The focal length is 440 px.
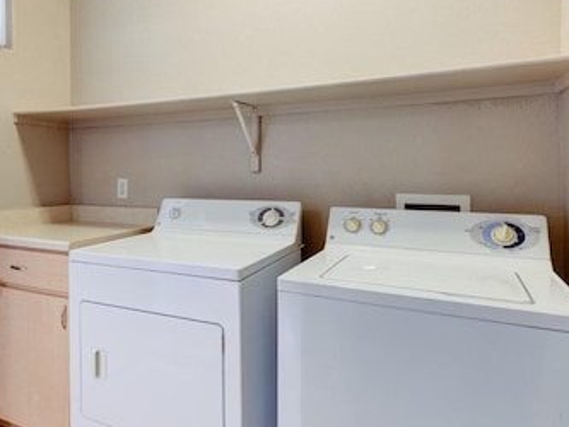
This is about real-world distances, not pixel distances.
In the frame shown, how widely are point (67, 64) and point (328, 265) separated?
1.94 meters

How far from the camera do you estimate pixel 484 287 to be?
1253 millimetres

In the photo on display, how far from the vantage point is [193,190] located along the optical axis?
7.12 ft

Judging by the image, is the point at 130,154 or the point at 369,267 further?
the point at 130,154

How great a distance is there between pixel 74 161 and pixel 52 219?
1.22 feet

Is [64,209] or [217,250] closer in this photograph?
[217,250]

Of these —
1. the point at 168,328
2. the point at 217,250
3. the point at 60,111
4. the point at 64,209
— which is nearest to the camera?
the point at 168,328

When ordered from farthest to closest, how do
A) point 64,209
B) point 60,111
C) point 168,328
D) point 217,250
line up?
1. point 64,209
2. point 60,111
3. point 217,250
4. point 168,328

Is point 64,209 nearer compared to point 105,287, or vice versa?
point 105,287

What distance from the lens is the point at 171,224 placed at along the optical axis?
2038 mm

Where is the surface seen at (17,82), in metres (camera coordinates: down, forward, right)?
(-0.67, 2.04, -1.38)

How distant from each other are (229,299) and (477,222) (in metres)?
0.90

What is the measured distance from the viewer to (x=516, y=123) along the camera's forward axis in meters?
1.75

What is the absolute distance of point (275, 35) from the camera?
6.49 feet

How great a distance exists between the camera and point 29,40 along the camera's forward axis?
2081 millimetres

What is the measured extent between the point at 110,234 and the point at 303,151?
3.08 ft

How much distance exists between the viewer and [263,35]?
6.54ft

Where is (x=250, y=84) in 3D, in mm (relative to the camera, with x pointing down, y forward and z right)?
(-608, 2037, -173)

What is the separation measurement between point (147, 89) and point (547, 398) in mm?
1983

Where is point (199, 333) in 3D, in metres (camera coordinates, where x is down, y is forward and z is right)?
(0.35, 1.32, -0.26)

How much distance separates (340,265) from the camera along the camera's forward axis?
1.46 metres

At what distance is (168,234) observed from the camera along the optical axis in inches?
78.2

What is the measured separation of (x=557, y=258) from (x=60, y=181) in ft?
7.62
